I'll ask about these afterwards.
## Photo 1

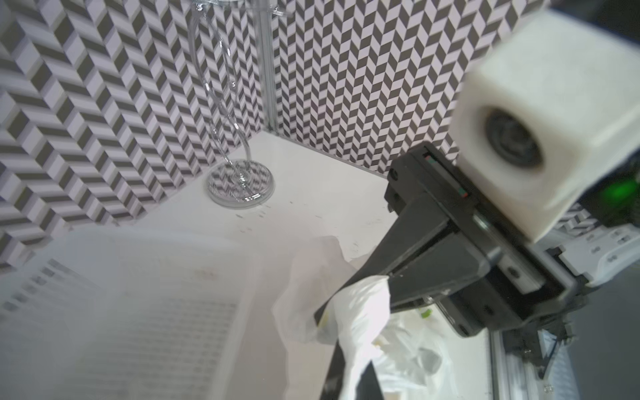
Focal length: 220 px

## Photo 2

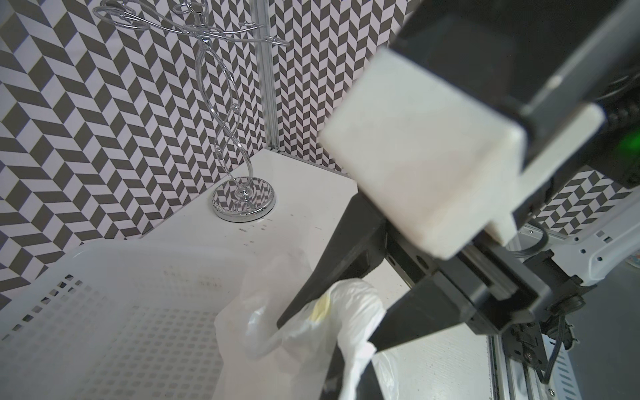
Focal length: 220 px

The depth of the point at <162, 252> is 329 millimeters.
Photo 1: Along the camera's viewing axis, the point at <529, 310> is 104 millimeters out.
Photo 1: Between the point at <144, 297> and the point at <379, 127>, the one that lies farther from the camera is the point at <379, 127>.
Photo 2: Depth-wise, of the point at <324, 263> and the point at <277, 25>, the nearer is the point at <324, 263>.
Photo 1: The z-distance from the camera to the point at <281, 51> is 589 millimeters.
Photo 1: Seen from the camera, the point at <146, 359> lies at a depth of 309 millimeters.
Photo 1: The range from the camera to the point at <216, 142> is 586 millimeters.
